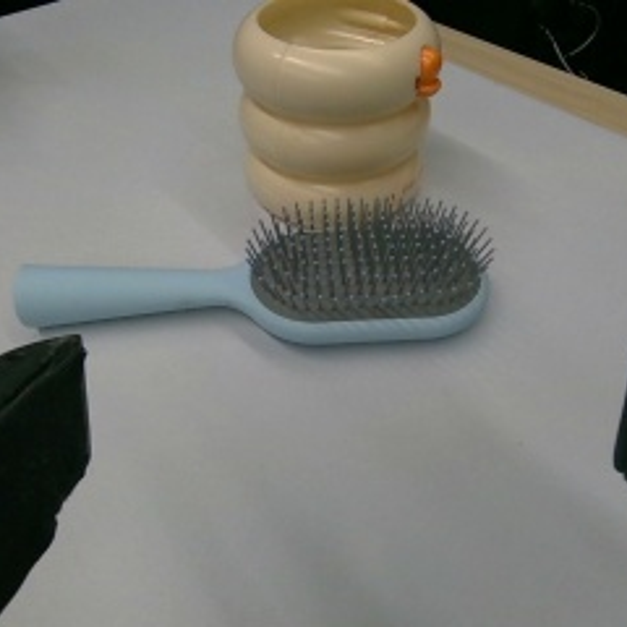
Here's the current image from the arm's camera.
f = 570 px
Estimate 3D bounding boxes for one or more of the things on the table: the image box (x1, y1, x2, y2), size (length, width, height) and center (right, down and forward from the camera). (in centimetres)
1. light blue hairbrush: [13, 201, 494, 345], [23.5, 9.7, 2.5], [-2.2, -2.2, 28.1] cm

